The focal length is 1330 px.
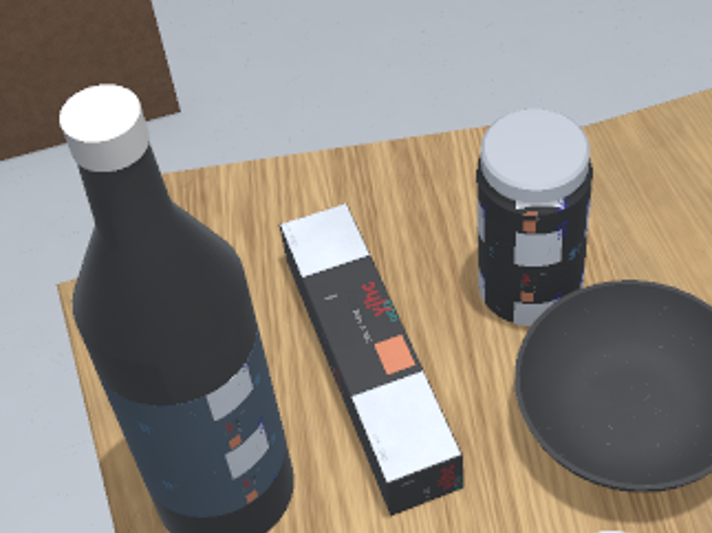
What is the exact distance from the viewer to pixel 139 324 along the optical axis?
0.576 m

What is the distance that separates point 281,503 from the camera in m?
0.733

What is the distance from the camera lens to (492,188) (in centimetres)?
71.9

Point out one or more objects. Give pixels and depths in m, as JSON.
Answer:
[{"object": "jar", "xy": [532, 212], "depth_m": 0.710}, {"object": "bowl", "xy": [635, 386], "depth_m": 0.765}, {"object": "bottle", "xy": [173, 338], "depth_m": 0.581}, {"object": "box", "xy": [373, 360], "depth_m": 0.752}]

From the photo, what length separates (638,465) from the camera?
73.5cm

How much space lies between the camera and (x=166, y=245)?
0.563 m

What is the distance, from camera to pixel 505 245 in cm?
74.0

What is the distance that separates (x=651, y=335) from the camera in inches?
30.55

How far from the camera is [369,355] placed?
2.473 feet
